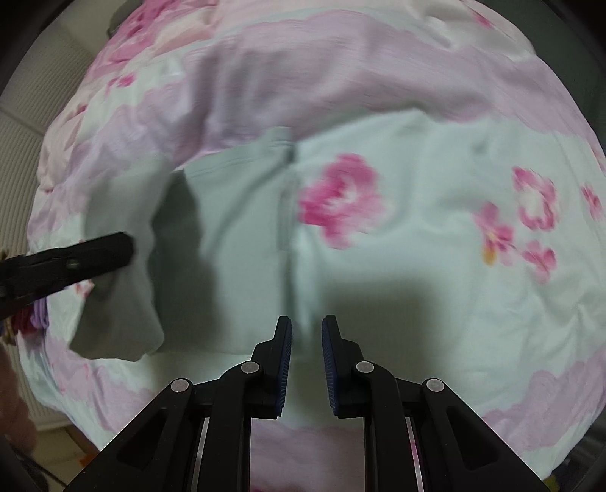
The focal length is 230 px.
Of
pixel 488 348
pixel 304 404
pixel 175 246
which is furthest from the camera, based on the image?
pixel 175 246

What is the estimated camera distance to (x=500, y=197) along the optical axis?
141 mm

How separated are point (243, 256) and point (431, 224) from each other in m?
0.146

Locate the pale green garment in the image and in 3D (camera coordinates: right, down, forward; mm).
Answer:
(235, 212), at (-60, -40, 188)

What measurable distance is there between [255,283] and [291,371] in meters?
0.076

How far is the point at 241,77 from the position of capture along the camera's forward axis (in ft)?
0.481

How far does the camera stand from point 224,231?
7.36 inches

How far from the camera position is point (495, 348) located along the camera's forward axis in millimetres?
130

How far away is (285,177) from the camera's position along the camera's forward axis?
18.3cm

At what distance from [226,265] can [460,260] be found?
0.182 meters

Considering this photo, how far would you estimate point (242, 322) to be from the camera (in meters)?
0.174

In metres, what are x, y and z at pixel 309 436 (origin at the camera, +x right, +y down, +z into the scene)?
(0.003, 0.161, 0.167)

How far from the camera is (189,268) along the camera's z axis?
0.620 ft

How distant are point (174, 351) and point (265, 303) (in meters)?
0.120

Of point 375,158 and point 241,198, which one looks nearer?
point 375,158

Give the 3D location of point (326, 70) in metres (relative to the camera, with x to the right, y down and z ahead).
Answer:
(0.015, -0.143, 0.133)

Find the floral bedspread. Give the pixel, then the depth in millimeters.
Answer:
(436,246), 153 millimeters

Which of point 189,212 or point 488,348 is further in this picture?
point 189,212

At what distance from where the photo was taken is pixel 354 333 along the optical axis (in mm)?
160
